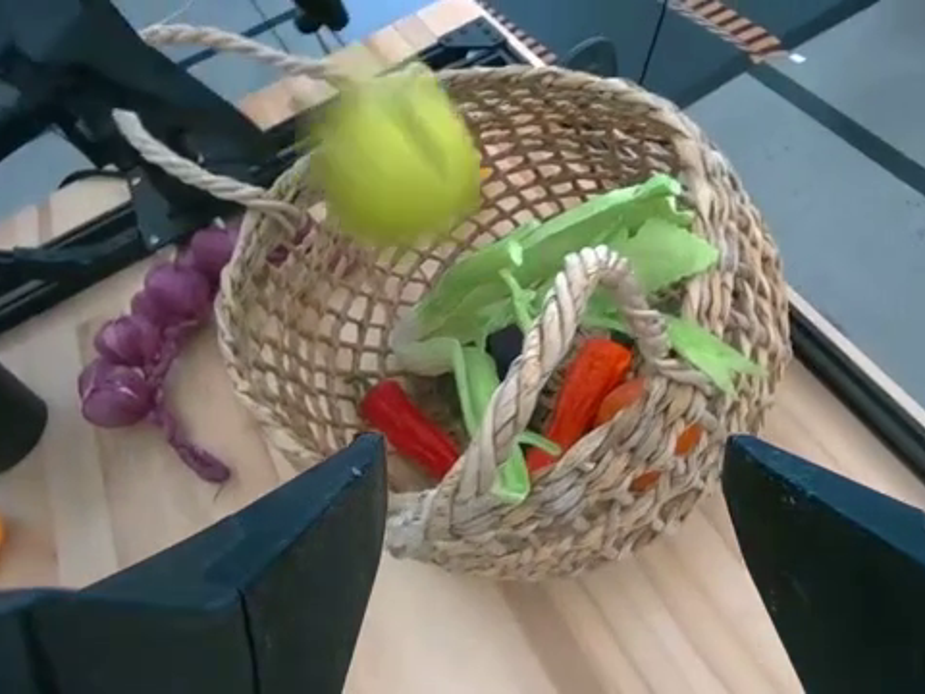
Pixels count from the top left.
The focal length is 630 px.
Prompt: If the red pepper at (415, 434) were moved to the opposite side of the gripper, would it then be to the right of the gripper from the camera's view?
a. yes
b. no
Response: a

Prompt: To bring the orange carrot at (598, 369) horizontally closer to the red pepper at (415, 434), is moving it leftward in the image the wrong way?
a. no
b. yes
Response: a

